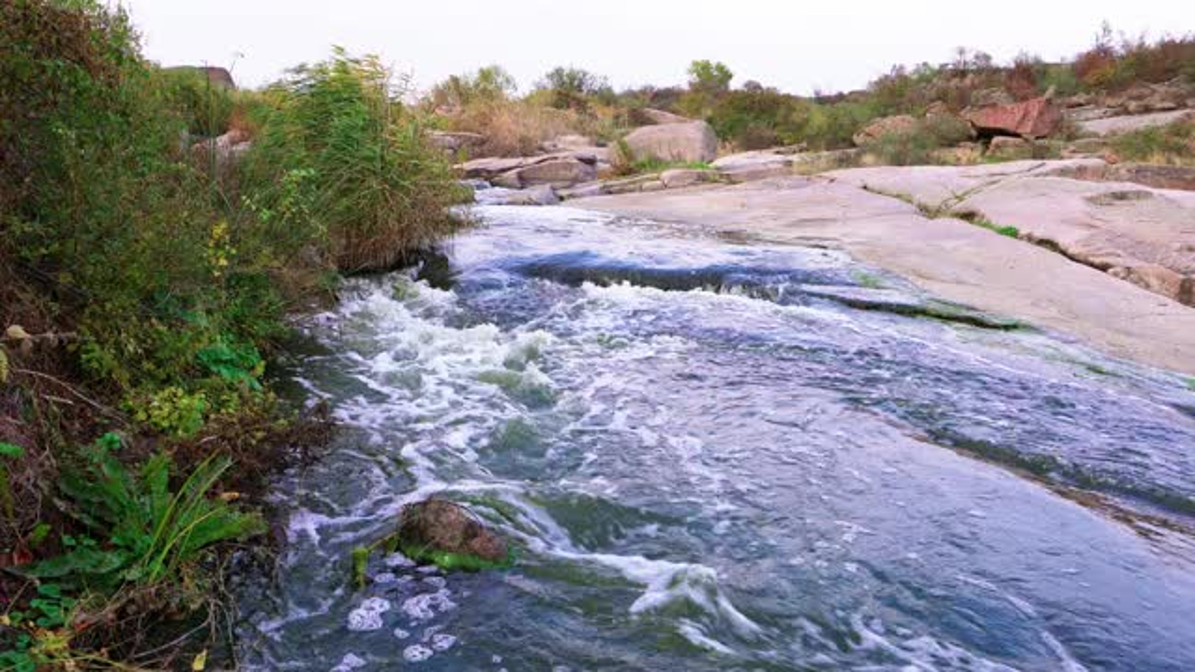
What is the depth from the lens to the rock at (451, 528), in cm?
317.0
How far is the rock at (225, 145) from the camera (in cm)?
591.6
